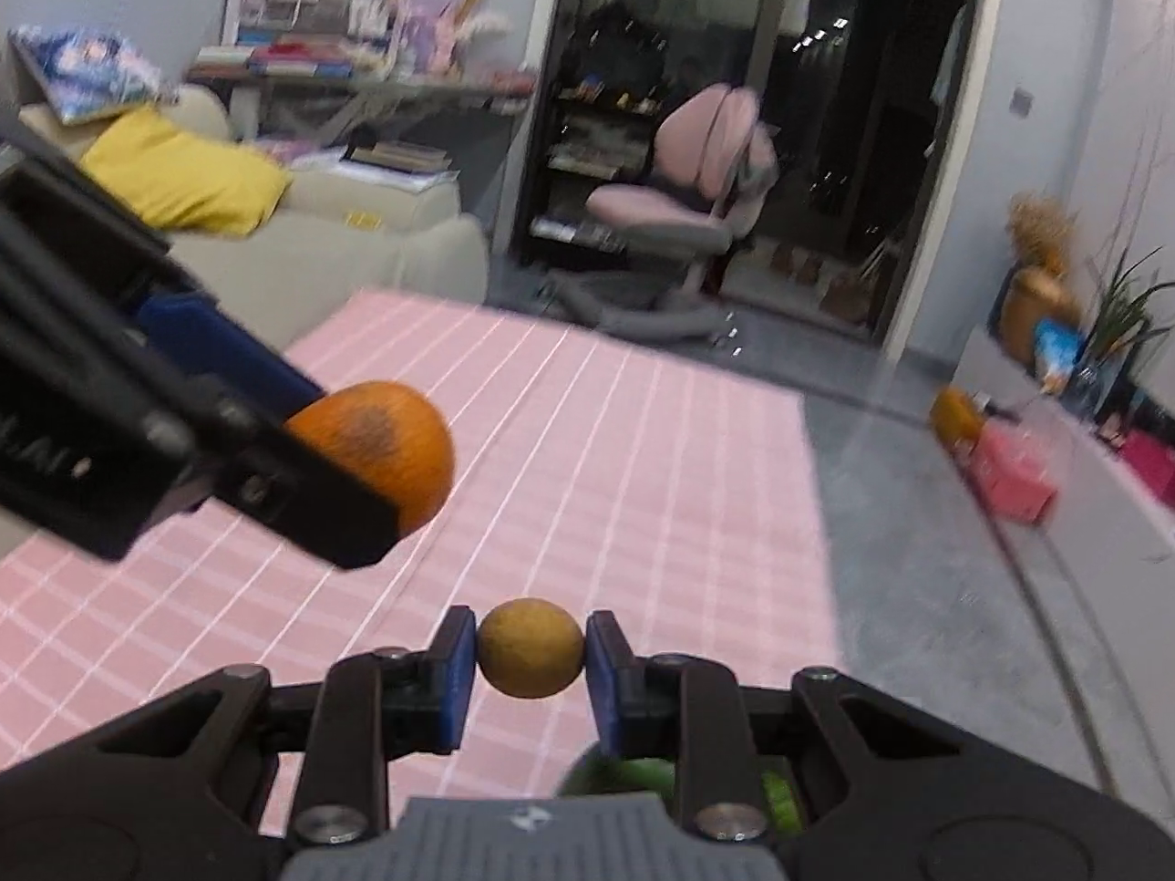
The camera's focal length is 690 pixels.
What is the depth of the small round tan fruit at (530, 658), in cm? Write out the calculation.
True size ≈ 2.2 cm
Opposite edges: (530, 597), (530, 699)
Size in the image = 699 - 597 = 102 px
Distance = focal length × true size / size in the image = 690 × 2.2 / 102 = 14.9 cm
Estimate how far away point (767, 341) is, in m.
2.474
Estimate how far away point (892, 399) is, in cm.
224.0
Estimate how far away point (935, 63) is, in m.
2.443
